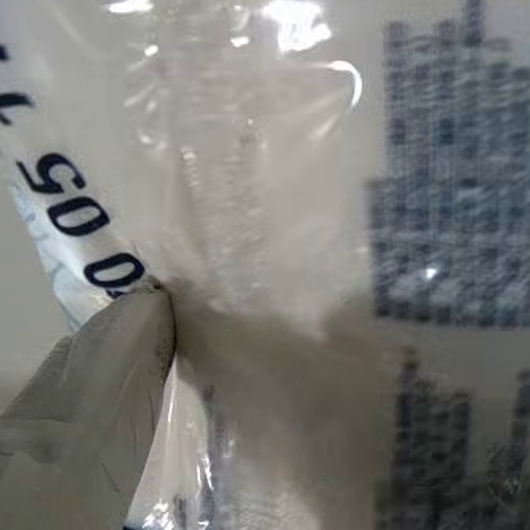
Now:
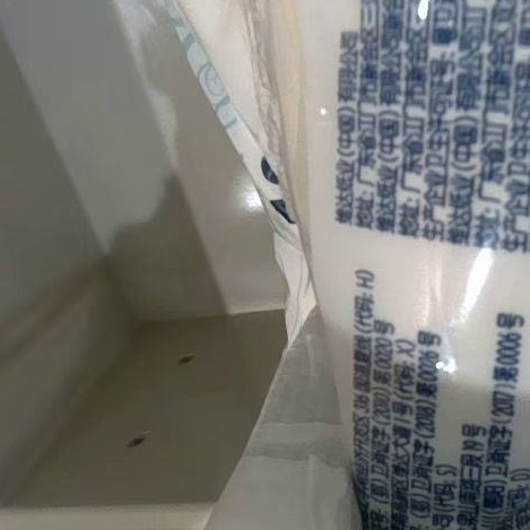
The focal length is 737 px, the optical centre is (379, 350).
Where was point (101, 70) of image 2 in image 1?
out of view
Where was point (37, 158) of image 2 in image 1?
out of view
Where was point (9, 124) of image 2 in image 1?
out of view
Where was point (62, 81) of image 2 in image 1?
out of view
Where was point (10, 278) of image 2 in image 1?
out of view
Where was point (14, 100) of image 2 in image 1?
out of view
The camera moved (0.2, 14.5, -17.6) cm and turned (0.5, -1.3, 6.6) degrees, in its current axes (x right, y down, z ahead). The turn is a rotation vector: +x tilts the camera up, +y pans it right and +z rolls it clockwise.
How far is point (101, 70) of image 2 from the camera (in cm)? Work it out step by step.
In image 1: out of view, so can't triangulate
Depth by eye: about 35.5 cm
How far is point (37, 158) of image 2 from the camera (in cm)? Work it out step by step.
In image 1: out of view, so can't triangulate
Depth by eye: about 36.2 cm
